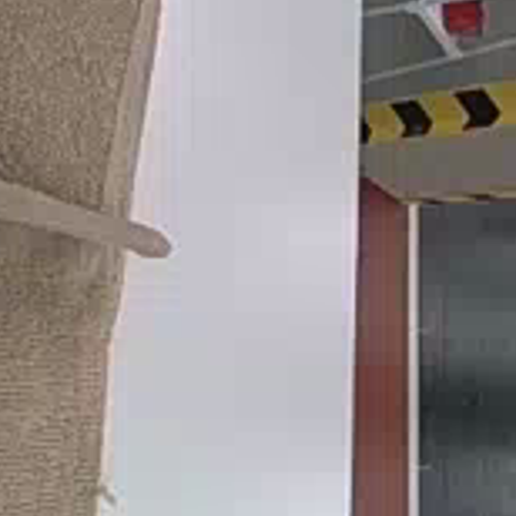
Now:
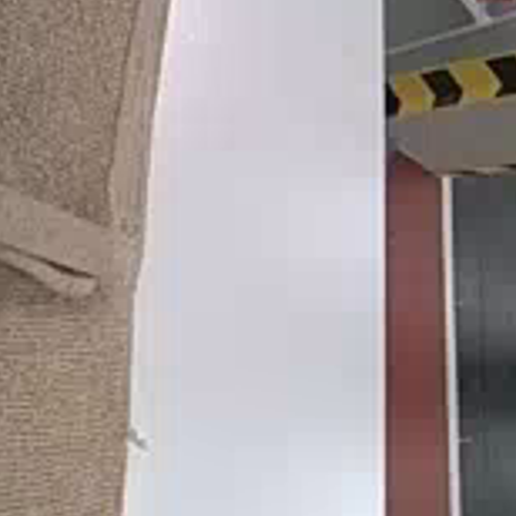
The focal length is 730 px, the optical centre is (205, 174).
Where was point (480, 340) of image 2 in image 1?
[442, 367]
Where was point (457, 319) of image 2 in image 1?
[420, 346]
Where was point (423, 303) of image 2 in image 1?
[387, 329]
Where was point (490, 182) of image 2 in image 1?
[456, 210]
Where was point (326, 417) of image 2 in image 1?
[295, 464]
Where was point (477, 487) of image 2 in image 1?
[435, 514]
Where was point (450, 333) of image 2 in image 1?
[413, 359]
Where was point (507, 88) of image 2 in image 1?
[475, 121]
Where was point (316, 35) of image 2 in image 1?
[296, 80]
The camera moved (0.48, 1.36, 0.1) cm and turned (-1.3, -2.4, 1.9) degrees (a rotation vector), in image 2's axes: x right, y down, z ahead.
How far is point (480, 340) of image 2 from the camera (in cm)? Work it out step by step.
Same point in image 1: (442, 367)
Lens distortion: small
Corrected for the turn = (442, 367) rotated by (1.3, 2.4, -1.9) degrees = (481, 344)
Shift in y = 344 - 340 = 4 px, too small to triangulate
Estimated depth ~ 309.9 cm
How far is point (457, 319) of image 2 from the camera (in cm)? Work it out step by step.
Same point in image 1: (420, 346)
Lens distortion: small
Corrected for the turn = (420, 346) rotated by (1.3, 2.4, -1.9) degrees = (458, 323)
Shift in y = 323 - 319 = 4 px, too small to triangulate
Estimated depth ~ 291.8 cm
